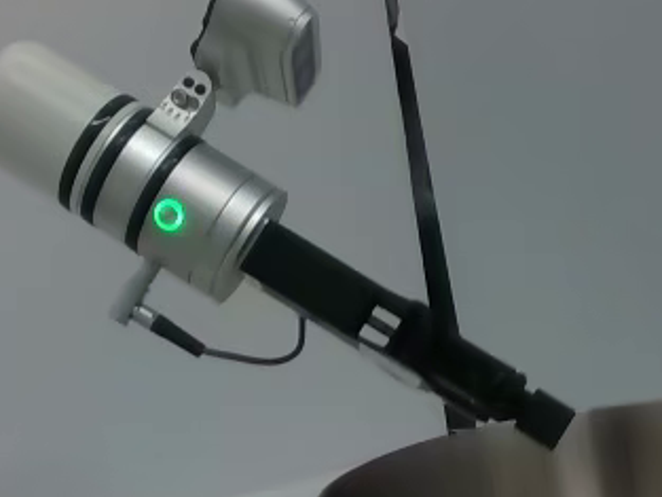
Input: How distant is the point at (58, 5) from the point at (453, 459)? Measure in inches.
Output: about 19.2 in
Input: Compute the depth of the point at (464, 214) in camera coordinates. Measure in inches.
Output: about 39.3 in
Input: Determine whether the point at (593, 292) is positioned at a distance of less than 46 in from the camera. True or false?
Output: true
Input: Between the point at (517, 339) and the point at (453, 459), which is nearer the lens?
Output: the point at (453, 459)
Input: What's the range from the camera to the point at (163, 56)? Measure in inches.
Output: about 36.6 in
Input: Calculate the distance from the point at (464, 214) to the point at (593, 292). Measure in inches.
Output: about 5.7 in
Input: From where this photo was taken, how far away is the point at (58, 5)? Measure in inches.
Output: about 35.2 in
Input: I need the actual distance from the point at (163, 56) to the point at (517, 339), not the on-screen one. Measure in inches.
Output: about 13.2 in
